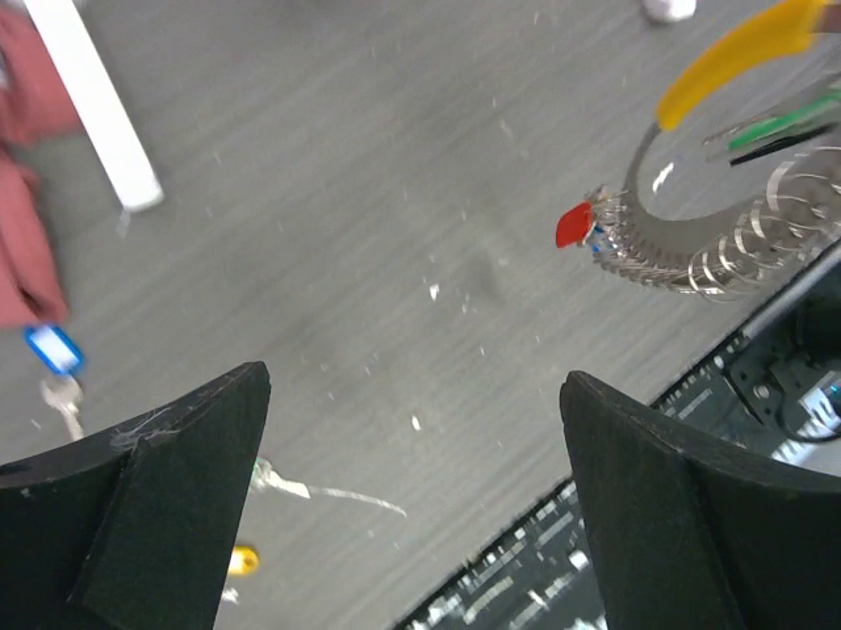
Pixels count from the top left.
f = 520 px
the blue-tagged key maximum length - 4 centimeters
the blue-tagged key width across - 2 centimeters
the blue-tagged key distance from viewpoint - 36 centimeters
